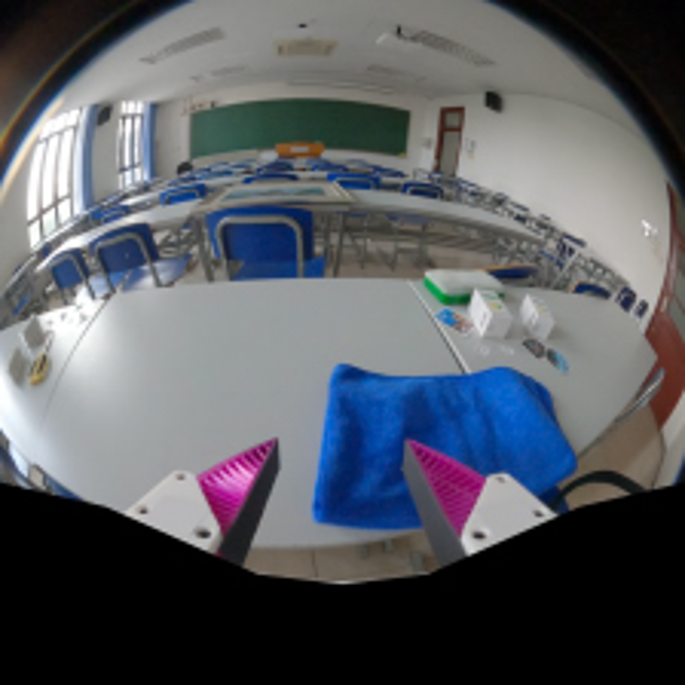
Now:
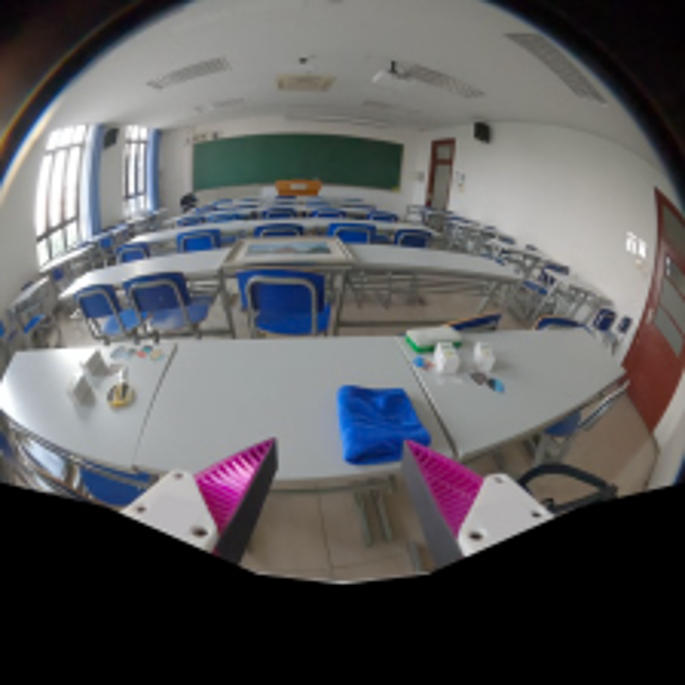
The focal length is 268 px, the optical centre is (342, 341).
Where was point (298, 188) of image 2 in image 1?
[299, 150]
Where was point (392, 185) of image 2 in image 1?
[399, 150]
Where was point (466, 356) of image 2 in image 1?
[513, 314]
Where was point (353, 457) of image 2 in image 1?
[318, 513]
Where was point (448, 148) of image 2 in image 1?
[457, 115]
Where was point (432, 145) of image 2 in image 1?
[441, 112]
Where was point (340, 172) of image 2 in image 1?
[344, 136]
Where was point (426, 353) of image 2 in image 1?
[457, 305]
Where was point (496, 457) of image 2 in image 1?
hidden
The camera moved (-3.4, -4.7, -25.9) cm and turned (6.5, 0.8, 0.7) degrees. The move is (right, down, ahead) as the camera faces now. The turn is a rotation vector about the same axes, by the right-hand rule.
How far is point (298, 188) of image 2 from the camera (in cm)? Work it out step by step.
Same point in image 1: (299, 150)
Lens distortion: too large to triangulate
Estimated depth ≈ 505.6 cm
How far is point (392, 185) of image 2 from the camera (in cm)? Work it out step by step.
Same point in image 1: (399, 150)
Lens distortion: too large to triangulate
Estimated depth ≈ 637.6 cm
